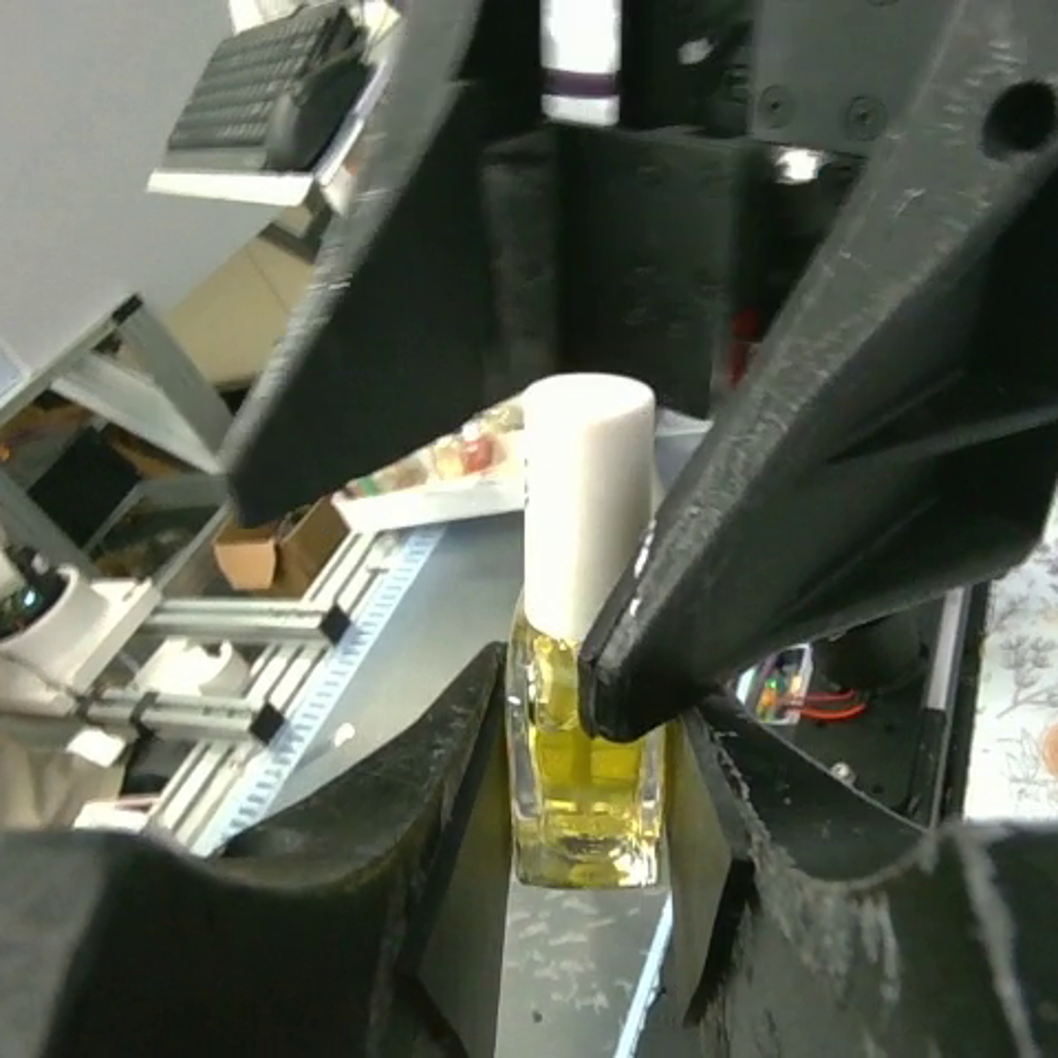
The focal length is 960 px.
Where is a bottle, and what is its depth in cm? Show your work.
Position in the image: (589, 781)
Opposite edges: (575, 375), (588, 886)
Span in the image = sqrt((588 - 575)^2 + (886 - 375)^2) = 511 px
Actual span: about 6.6 cm
Distance from the camera = focal length * actual span / span in the image = 960 * 6.6 / 511 = 12.4 cm
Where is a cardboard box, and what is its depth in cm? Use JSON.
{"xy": [272, 556], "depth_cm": 217.0}
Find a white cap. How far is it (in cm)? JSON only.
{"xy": [589, 413], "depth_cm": 10.7}
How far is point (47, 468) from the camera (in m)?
2.472
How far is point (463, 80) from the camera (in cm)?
14.9
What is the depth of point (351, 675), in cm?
78.6
